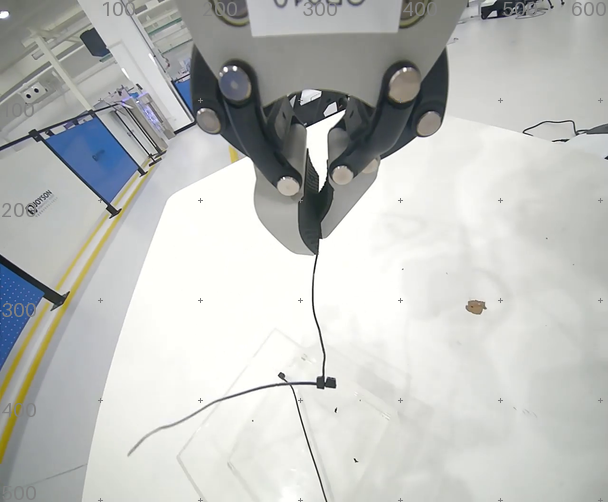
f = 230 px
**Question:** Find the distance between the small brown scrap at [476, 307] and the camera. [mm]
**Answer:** Approx. 175mm.

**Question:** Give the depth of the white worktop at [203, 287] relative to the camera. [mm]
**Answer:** Approx. 295mm.

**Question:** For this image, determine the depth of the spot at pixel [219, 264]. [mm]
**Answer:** Approx. 320mm.

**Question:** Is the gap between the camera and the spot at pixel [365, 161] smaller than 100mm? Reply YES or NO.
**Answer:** YES.

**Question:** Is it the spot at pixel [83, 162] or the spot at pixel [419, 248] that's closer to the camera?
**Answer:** The spot at pixel [419, 248].

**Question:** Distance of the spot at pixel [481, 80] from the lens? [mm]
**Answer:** Approx. 2053mm.

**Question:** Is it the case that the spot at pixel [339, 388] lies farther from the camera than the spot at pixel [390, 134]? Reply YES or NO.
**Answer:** YES.

